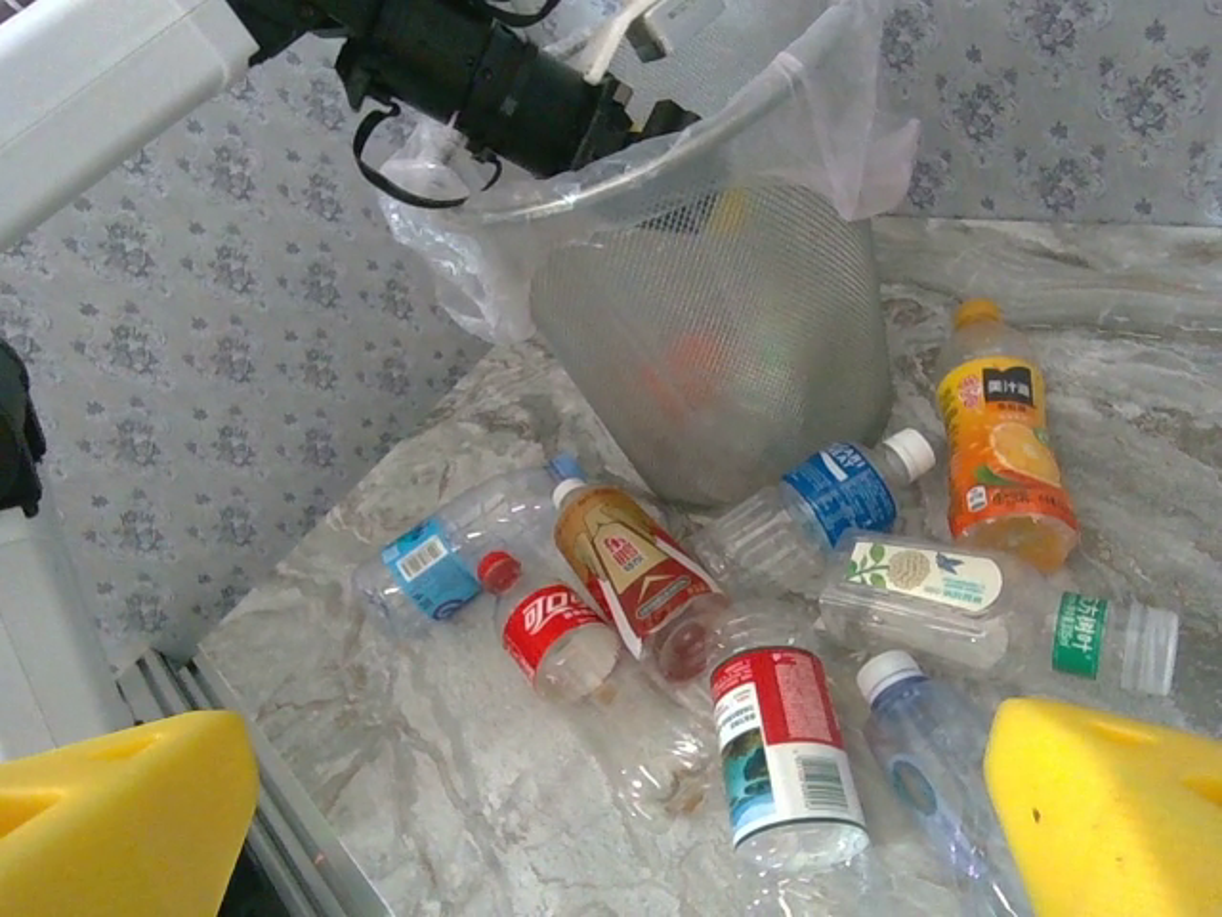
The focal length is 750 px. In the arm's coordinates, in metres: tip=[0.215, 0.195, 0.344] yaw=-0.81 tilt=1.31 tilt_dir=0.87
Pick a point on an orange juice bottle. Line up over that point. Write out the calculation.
Orange juice bottle: at (1003, 449)
Spot straight below the gripper: below the image
Offset right in the image ≈ 0.126 m
Offset up in the image ≈ 0.268 m
Image right, in the arm's axes = (cos(yaw), sin(yaw)) = (cos(-0.81), sin(-0.81)) = (0.689, -0.724)
Image up, in the arm's axes = (-sin(yaw), cos(yaw)) = (0.724, 0.689)
Move = offset right * image right + offset up * image up = 0.126 * (0.689, -0.724) + 0.268 * (0.724, 0.689) = (0.281, 0.093) m
New position = tip + move = (0.215, 0.195) + (0.281, 0.093) = (0.496, 0.288) m
Distance to move = sqrt(0.281^2 + 0.093^2) = 0.296 m
Lined up before moving (within 0.02 m)? 0.296 >= 0.02, so no
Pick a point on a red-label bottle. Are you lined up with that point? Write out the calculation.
Red-label bottle: at (787, 755)
Spot straight below the gripper: below the image
Offset right in the image ≈ -0.026 m
Offset up in the image ≈ 0.123 m
Image right, in the arm's axes = (cos(yaw), sin(yaw)) = (cos(-0.81), sin(-0.81)) = (0.689, -0.724)
Image up, in the arm's axes = (-sin(yaw), cos(yaw)) = (0.724, 0.689)
Move = offset right * image right + offset up * image up = -0.026 * (0.689, -0.724) + 0.123 * (0.724, 0.689) = (0.071, 0.104) m
New position = tip + move = (0.215, 0.195) + (0.071, 0.104) = (0.286, 0.299) m
Distance to move = sqrt(0.071^2 + 0.104^2) = 0.126 m
Lined up (within 0.02 m)? 0.126 >= 0.02, so no
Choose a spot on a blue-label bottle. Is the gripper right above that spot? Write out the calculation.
Blue-label bottle: at (831, 501)
Spot straight below the gripper: below the image
Offset right in the image ≈ 0.029 m
Offset up in the image ≈ 0.269 m
Image right, in the arm's axes = (cos(yaw), sin(yaw)) = (cos(-0.81), sin(-0.81)) = (0.689, -0.724)
Image up, in the arm's axes = (-sin(yaw), cos(yaw)) = (0.724, 0.689)
Move = offset right * image right + offset up * image up = 0.029 * (0.689, -0.724) + 0.269 * (0.724, 0.689) = (0.215, 0.164) m
New position = tip + move = (0.215, 0.195) + (0.215, 0.164) = (0.430, 0.359) m
Distance to move = sqrt(0.215^2 + 0.164^2) = 0.270 m
Lined up (within 0.02 m)? 0.270 >= 0.02, so no
